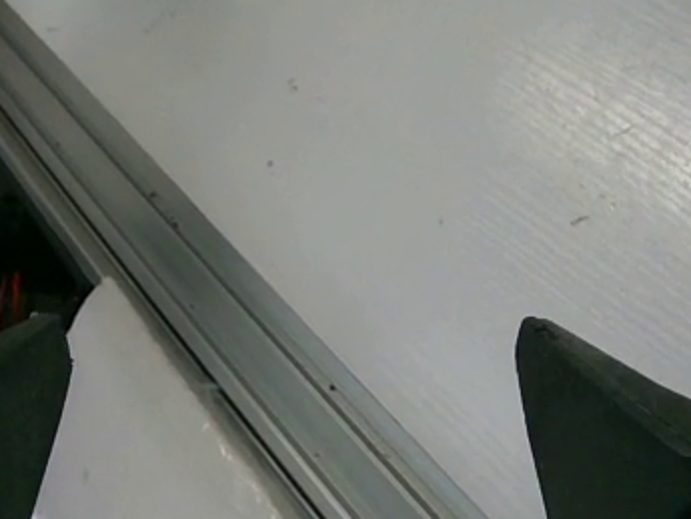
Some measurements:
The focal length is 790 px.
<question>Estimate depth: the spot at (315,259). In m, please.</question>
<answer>0.362 metres</answer>
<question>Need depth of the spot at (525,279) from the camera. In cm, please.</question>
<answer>29.8 centimetres</answer>
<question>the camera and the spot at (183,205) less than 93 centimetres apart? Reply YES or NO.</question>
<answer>YES</answer>
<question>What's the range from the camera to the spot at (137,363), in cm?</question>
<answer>41.8 centimetres</answer>
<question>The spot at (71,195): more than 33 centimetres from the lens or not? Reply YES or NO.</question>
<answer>YES</answer>
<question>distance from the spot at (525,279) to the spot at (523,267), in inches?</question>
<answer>0.2 inches</answer>
